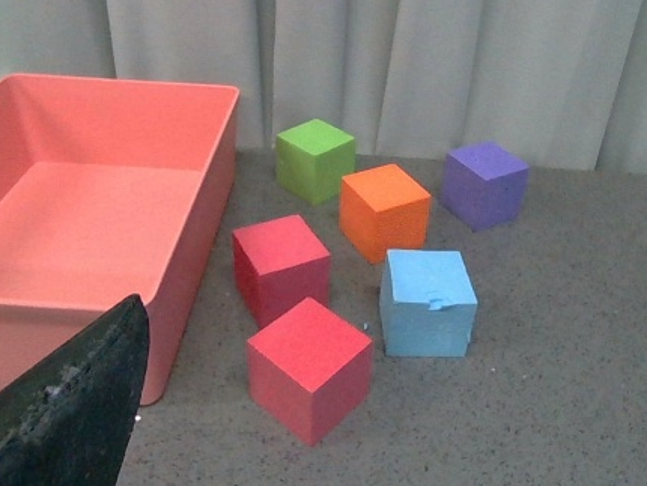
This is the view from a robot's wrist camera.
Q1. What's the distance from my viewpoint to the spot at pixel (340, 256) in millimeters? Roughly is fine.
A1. 563

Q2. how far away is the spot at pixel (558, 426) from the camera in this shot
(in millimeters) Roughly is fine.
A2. 418

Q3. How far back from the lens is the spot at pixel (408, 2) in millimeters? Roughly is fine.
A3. 590

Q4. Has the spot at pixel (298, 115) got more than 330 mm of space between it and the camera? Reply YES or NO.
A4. YES

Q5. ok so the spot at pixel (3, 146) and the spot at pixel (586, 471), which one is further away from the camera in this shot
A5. spot at pixel (3, 146)

